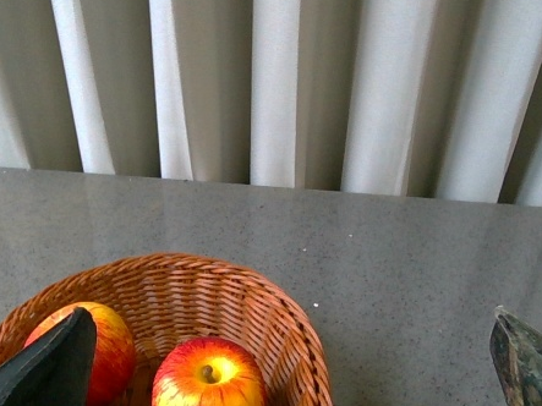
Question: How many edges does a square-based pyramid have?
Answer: Eight edges

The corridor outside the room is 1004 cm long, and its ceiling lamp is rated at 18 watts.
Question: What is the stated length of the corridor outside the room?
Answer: The corridor is stated to be 1004 cm long.

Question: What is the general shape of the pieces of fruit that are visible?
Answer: The pieces of fruit are roundish.

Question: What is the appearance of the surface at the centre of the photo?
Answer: It is a smooth grey surface with fine dark speckles.

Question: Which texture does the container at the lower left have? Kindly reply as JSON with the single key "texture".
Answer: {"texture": "woven"}

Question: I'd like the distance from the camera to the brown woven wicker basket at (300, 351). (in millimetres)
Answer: 325

